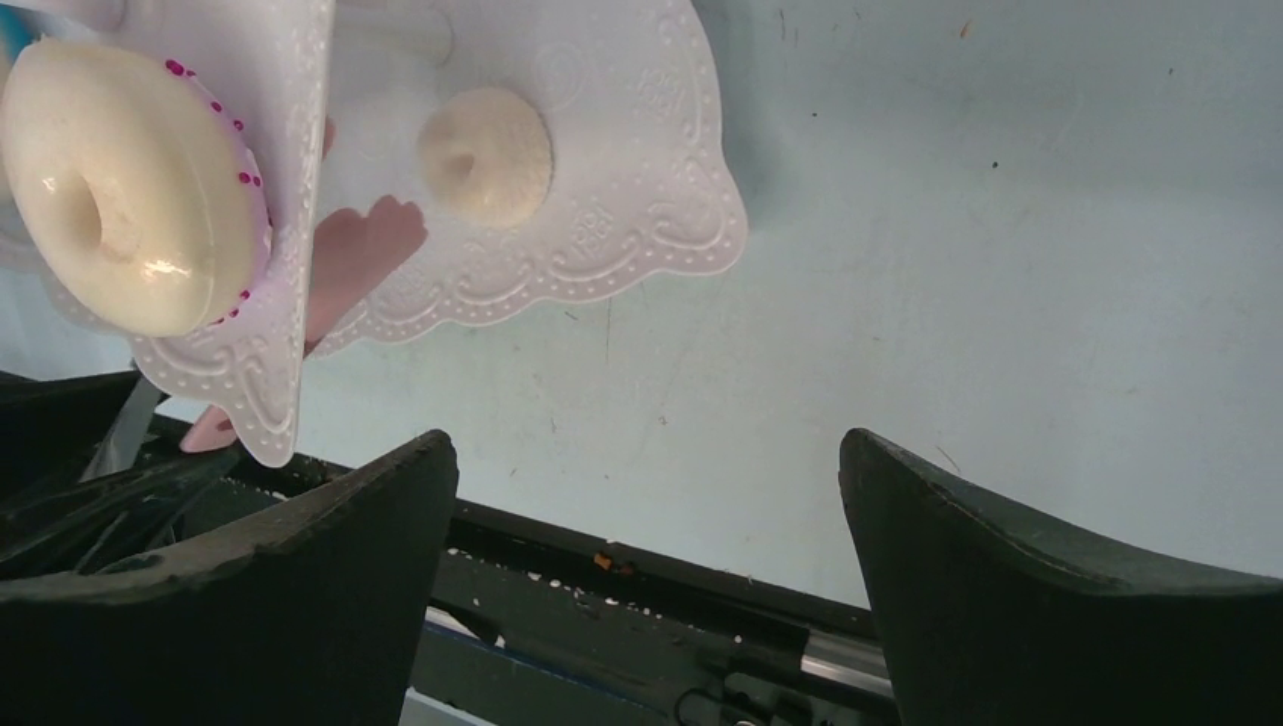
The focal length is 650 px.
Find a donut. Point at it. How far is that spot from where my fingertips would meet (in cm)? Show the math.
Where the fingertips would meet: pixel (643, 442), depth ≈ 14.9 cm
Donut: pixel (130, 170), depth ≈ 13.8 cm
Forward = object depth − fingertip depth = 13.8 − 14.9 = -1.1 cm
Right of the fingertips ≈ -11.0 cm
Down from the fingertips ≈ -6.0 cm
Straight-line distance = √(forward² + right² + down²) = √((-1.1)² + (-11.0)² + (-6.0)²) = 12.6 cm
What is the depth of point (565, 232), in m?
0.280
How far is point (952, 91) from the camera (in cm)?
21.8
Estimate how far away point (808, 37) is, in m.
0.229
